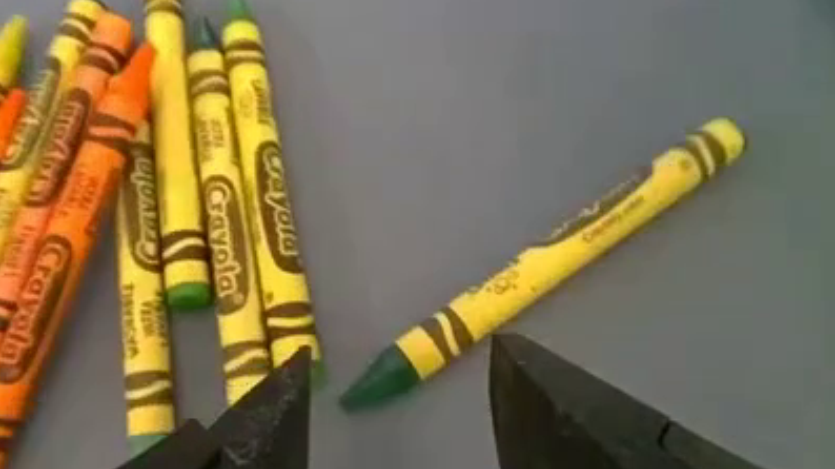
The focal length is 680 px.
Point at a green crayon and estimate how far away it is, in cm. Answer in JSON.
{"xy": [543, 259], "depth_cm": 12.5}
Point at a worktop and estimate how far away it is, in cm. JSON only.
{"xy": [486, 34], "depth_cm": 15.1}
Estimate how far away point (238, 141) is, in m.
0.141
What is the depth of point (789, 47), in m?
0.143
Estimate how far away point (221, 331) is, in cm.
12.6
